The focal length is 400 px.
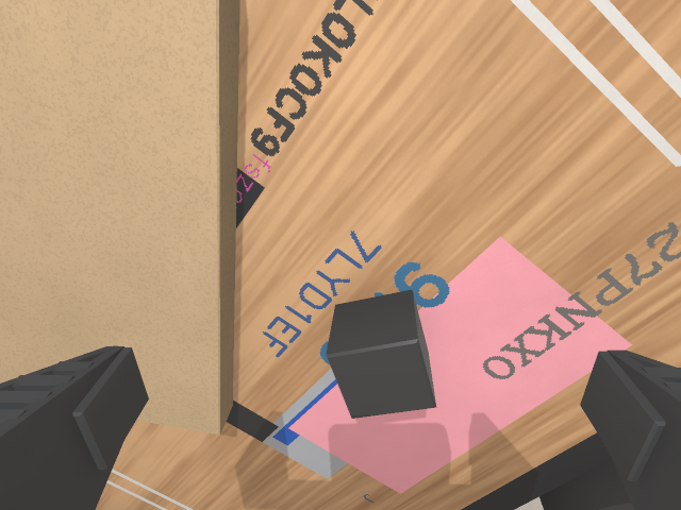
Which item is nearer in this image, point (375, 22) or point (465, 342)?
point (375, 22)

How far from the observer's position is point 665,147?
0.525 ft

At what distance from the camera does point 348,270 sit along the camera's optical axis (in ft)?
0.657

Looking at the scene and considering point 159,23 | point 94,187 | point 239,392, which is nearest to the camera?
point 159,23

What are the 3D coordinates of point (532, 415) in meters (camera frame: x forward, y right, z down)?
(0.233, 0.112, 0.094)

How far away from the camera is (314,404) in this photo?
24.6cm

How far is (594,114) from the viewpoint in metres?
0.157

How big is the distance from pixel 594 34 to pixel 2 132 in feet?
0.752

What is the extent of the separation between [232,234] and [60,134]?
7.7 centimetres

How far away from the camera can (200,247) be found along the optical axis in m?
0.175

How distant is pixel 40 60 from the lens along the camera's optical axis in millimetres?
145

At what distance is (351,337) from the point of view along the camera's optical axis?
18.0 centimetres

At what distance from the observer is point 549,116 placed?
0.159 meters

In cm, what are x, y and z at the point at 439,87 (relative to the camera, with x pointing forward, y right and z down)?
(15.8, 3.9, -6.6)

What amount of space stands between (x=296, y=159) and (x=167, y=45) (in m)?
0.064

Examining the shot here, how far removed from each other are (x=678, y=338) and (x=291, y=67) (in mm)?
226

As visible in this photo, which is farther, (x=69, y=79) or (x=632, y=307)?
(x=632, y=307)
